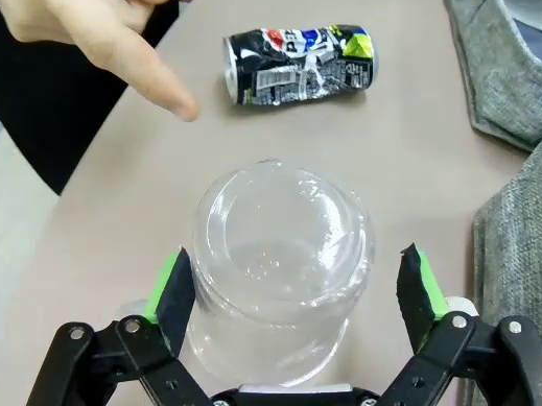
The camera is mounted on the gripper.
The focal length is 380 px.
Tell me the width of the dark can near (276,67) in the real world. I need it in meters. 0.05 meters
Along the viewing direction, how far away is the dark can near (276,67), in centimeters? 26 centimeters
